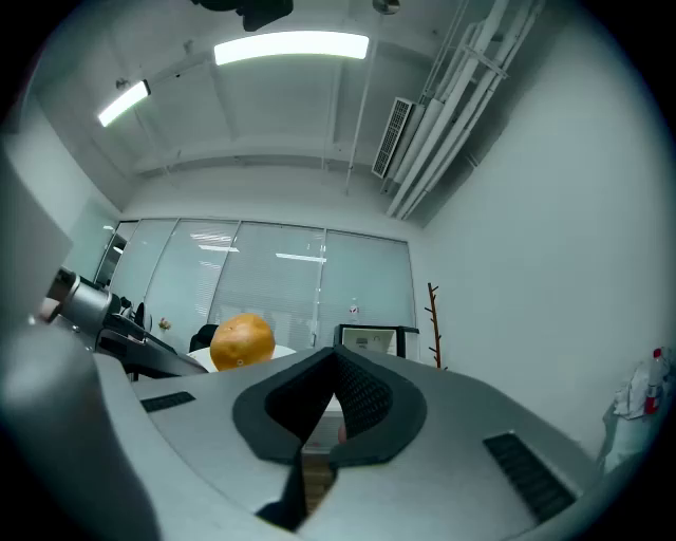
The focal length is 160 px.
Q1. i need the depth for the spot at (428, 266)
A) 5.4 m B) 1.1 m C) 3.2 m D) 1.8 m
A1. D

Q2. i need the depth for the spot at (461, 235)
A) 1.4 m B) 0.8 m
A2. A

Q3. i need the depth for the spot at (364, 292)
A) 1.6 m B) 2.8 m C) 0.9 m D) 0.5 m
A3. A

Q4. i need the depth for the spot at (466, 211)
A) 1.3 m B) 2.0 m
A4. A

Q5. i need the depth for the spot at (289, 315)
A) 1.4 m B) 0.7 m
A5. A

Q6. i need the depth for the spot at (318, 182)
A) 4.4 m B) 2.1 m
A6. B

